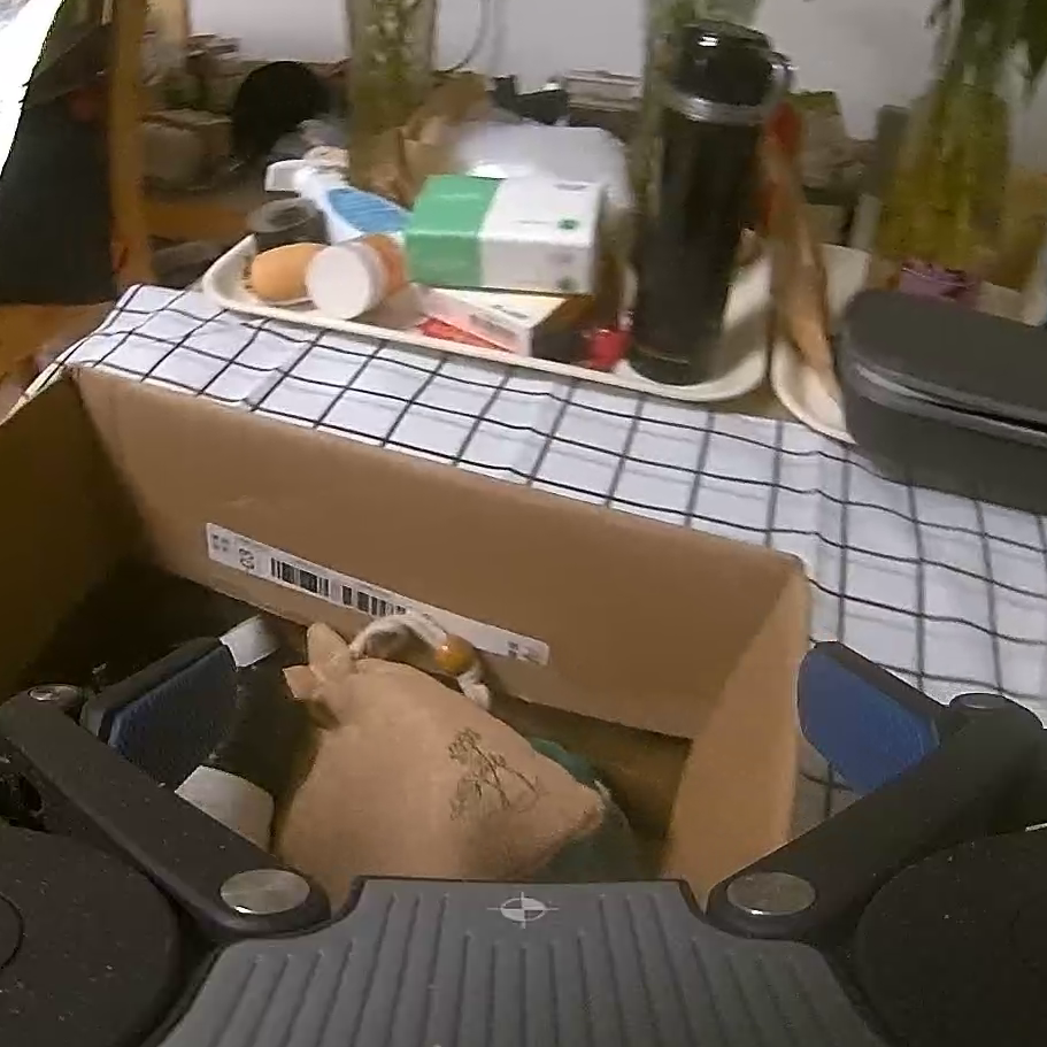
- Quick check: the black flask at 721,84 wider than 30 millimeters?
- Yes.
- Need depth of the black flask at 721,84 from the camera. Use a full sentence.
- The photo places the black flask at 721,84 at a depth of 460 millimeters.
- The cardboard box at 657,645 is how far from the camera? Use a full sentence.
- From the lens, the cardboard box at 657,645 is about 254 millimeters away.
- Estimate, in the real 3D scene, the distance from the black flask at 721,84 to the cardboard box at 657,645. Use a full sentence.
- The real-world distance between the black flask at 721,84 and the cardboard box at 657,645 is approximately 346 millimeters.
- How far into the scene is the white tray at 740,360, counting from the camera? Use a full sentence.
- The camera is separated from the white tray at 740,360 by 596 millimeters.
